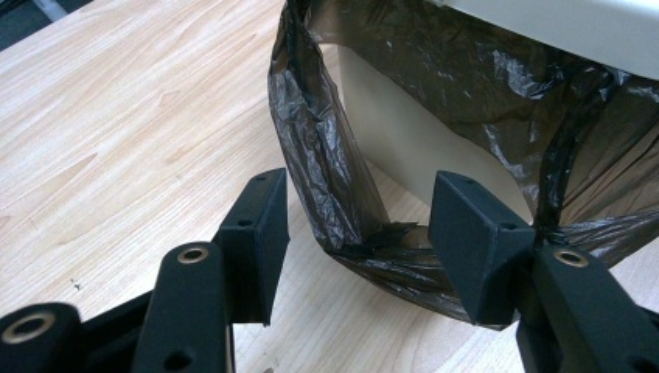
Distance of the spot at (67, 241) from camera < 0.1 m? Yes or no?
No
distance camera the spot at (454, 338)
19.0 cm
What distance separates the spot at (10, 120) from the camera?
29.4 cm
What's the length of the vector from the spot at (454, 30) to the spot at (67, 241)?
27.3 cm
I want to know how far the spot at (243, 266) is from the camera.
7.6 cm
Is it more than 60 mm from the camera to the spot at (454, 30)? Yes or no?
Yes
